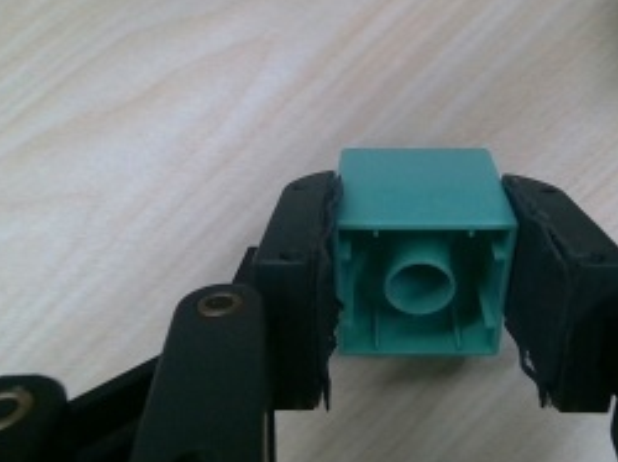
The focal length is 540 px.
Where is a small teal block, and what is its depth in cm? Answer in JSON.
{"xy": [426, 218], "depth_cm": 8.4}
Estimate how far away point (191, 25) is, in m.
0.141
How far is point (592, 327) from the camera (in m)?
0.073
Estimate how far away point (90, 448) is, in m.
0.064
